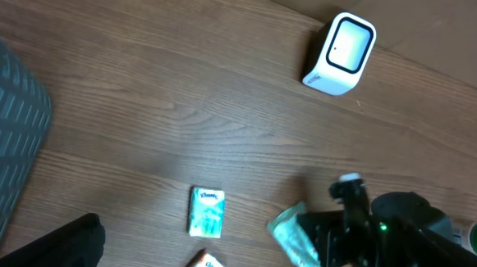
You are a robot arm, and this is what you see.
the teal packet at (289, 233) gripper-relative location - right: 4 inches, down: 11 inches, forward: 11 inches
fingers to the green packet at (207, 207) forward along the approach axis - 10 inches
sideways move to the grey bin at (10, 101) - left: 9 inches
L/R of the green packet at (207, 207) w.r.t. gripper - left
fingers to the grey bin forward along the approach axis - 7 inches
